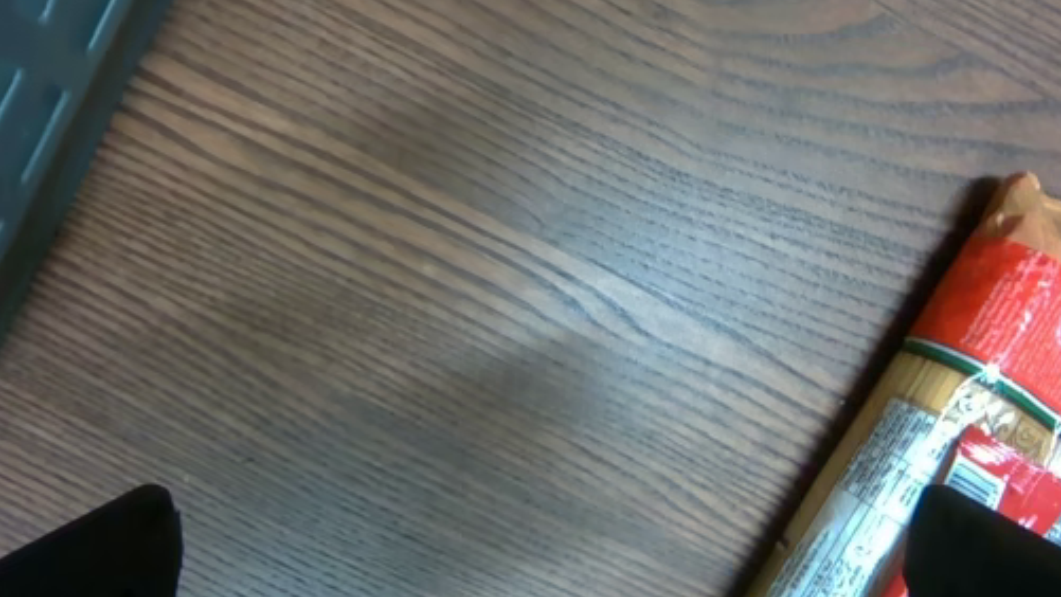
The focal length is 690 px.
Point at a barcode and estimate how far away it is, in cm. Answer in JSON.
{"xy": [975, 473], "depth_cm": 19.6}
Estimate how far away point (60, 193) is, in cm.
20.0
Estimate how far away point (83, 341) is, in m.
0.214
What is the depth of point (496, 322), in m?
0.223
